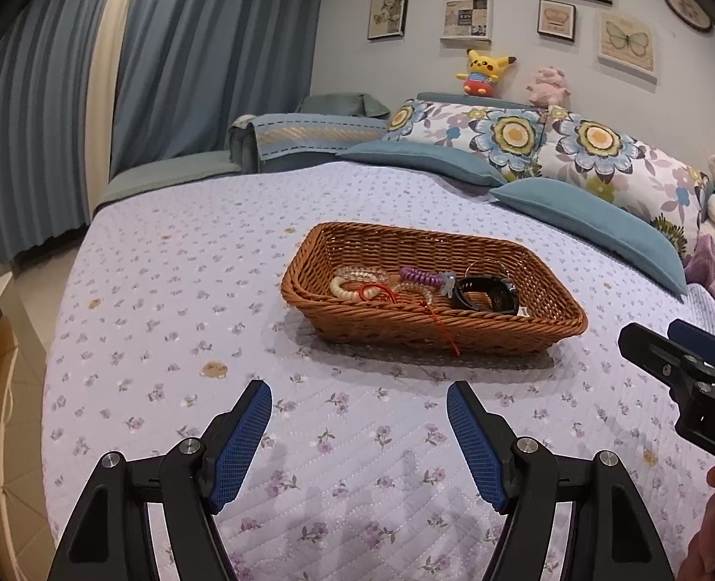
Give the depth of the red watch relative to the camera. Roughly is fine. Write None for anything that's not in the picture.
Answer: None
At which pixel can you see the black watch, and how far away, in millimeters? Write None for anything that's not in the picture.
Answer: (489, 294), 311 mm
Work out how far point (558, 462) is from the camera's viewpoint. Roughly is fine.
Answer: roughly 58 mm
